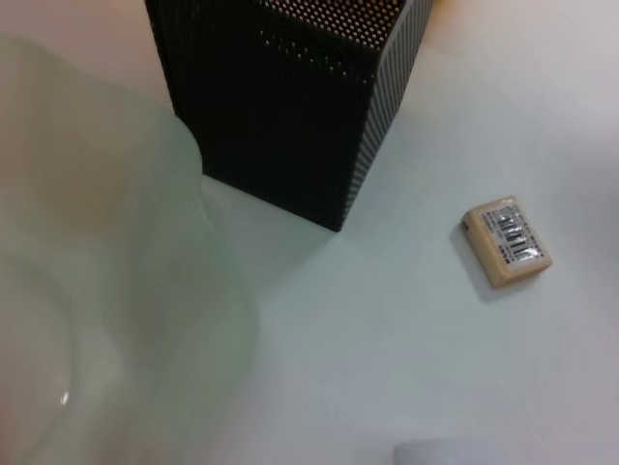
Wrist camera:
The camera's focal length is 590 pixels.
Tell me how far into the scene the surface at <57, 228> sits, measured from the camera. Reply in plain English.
Around 234 mm.

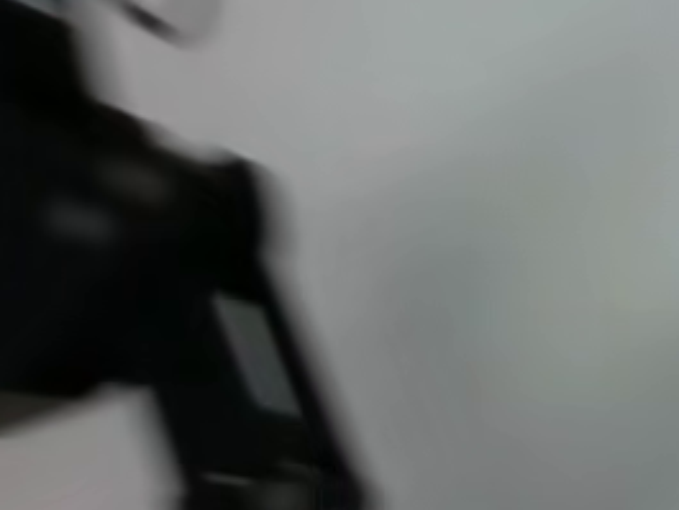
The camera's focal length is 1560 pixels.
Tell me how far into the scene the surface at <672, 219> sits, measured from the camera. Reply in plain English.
Around 389 mm.

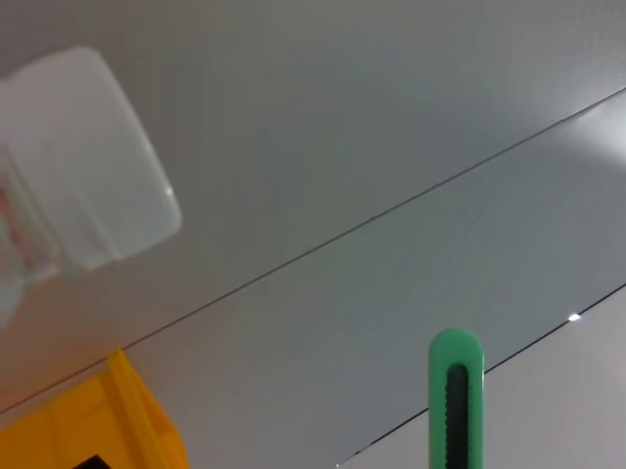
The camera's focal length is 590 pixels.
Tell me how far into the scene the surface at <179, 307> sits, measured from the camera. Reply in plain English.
Around 491 mm.

